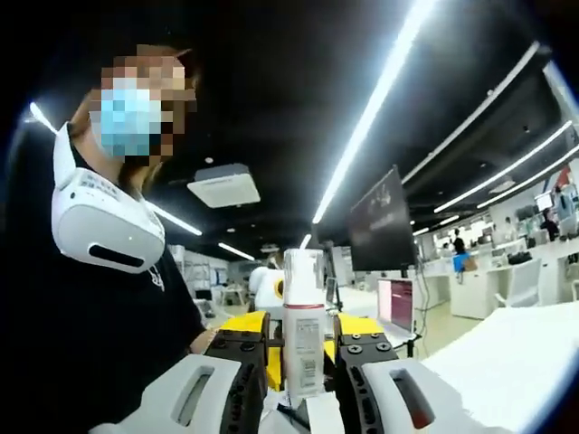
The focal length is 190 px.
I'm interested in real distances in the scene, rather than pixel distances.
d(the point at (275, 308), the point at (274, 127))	2.3 m
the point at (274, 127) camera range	2.1 m
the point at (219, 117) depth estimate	1.8 m
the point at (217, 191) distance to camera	2.8 m
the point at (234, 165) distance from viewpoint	2.6 m
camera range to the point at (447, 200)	4.3 m
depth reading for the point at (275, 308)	0.2 m
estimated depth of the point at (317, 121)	2.1 m
